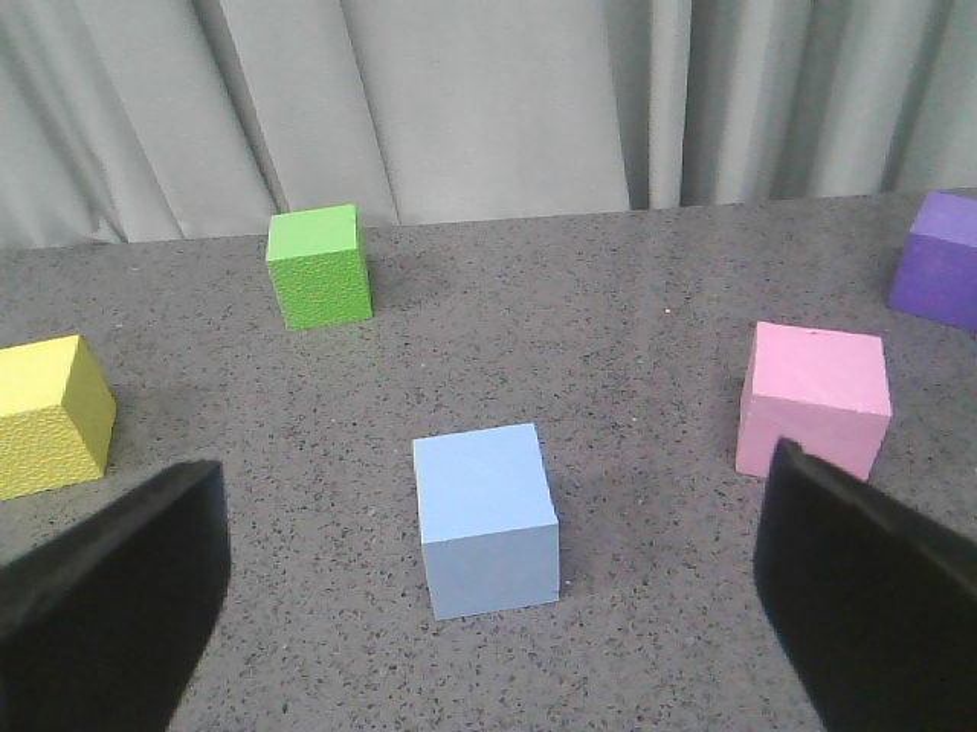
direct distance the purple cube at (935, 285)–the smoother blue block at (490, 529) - 34 centimetres
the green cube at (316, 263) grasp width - 6 centimetres
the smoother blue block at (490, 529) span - 8 centimetres
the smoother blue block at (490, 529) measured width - 6 centimetres
